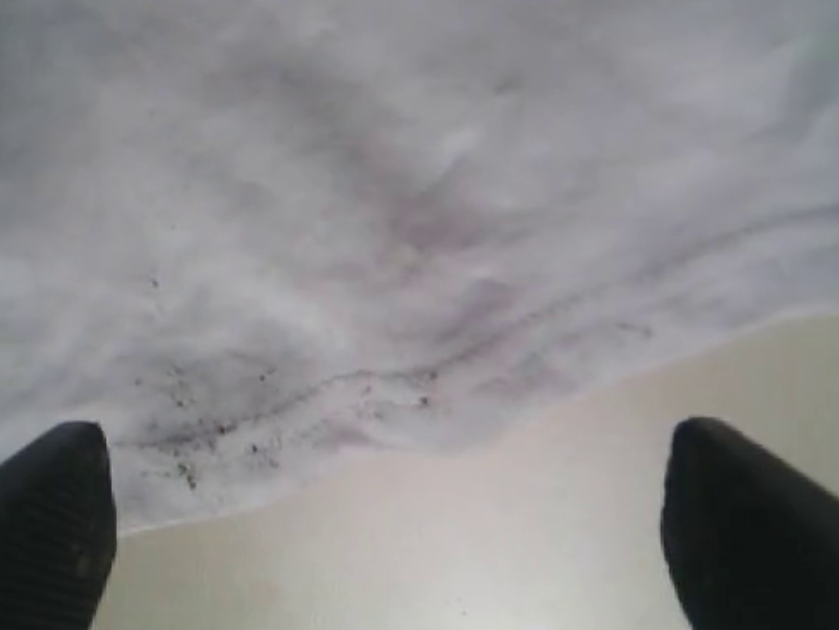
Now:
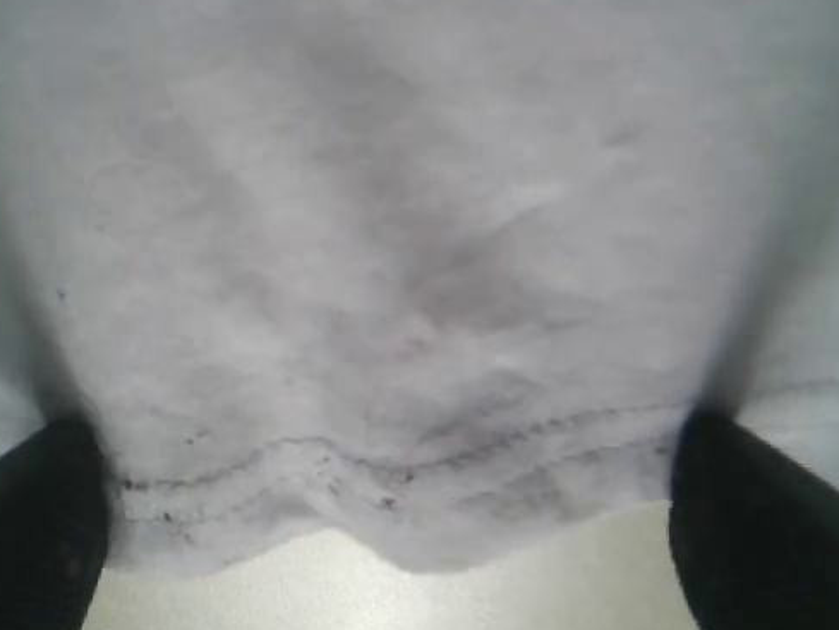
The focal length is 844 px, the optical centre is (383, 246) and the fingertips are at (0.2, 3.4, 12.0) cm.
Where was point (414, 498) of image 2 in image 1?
[441, 391]
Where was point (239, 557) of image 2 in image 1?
[316, 479]
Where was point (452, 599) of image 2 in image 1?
[489, 467]
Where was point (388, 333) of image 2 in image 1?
[388, 265]
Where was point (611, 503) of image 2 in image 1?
[596, 375]
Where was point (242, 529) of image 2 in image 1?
[314, 454]
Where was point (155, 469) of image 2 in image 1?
[240, 408]
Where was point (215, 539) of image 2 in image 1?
[294, 463]
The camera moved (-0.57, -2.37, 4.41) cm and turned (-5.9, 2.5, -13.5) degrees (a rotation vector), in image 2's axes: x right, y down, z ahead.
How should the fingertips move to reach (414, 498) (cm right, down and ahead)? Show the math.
Match in image 1: (441, 391)
Lens distortion: small
Without the rotation = (441, 391) rotated by (5.9, -2.5, 13.5) degrees = (379, 308)
Disparity in y = 308 − 498 = -190 px
Pixels from centre = 308 − 246 = 62 px
Depth = (focal length × move down − pixels from centre × move ahead) / disparity = (844 × (-2.37) − 62 × 4.41) / (-190) = (-2000.28 − 273.42) / (-190) = -2273.7 / (-190) = 12.0 cm
Right of the camera = (x − centre x) × depth / focal length = (414 − 383) × 12.0 / 844 = 0.4 cm
Down from the camera = (y − centre y) × depth / focal length = (498 − 246) × 12.0 / 844 = 3.6 cm
Offset = (right, down, depth) − fingertips = (0.4, 3.6, 12.0) − (0.2, 3.4, 12.0) = (0.2, 0.2, 0.0) cm
If I closed now, would that point be between the fingertips? yes
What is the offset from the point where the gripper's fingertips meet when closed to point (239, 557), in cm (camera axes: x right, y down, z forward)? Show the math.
Match in image 1: (316, 479)
Lens distortion: small
Without the rotation = (316, 479) rotated by (5.9, -2.5, 13.5) degrees = (239, 364)
Disparity in y = 364 − 557 = -193 px
Pixels from centre = 364 − 246 = 118 px
Depth = (focal length × move down − pixels from centre × move ahead) / disparity = (844 × (-2.37) − 118 × 4.41) / (-193) = (-2000.28 − 520.38) / (-193) = -2520.66 / (-193) = 13.1 cm
Right of the camera = (x − centre x) × depth / focal length = (239 − 383) × 13.1 / 844 = -2.2 cm
Down from the camera = (y − centre y) × depth / focal length = (557 − 246) × 13.1 / 844 = 4.8 cm
Offset = (right, down, depth) − fingertips = (-2.2, 4.8, 13.1) − (0.2, 3.4, 12.0) = (-2.4, 1.4, 1.1) cm
If I closed now, would that point be between the fingertips? maybe
